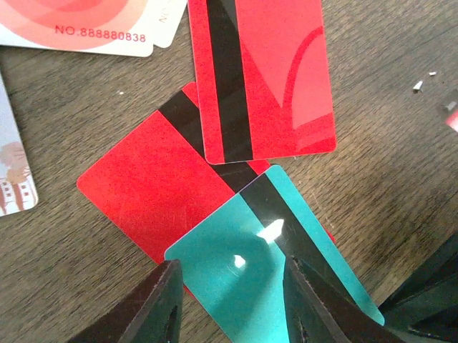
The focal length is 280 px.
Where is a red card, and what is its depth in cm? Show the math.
Location: (136, 189)
Edge pixels: (133, 131), (208, 215)
Apparent size = sqrt((208 - 133)**2 + (215 - 131)**2) = 113 px
Actual size ~ 3.9 cm
Depth = focal length * actual size / apparent size = 280 * 3.9 / 113 = 9.7 cm
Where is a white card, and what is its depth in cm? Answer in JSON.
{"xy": [79, 21], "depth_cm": 8.9}
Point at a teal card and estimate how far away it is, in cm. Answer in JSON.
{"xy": [215, 279], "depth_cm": 10.0}
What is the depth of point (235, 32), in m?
0.103
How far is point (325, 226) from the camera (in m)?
0.114
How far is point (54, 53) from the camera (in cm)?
8.8
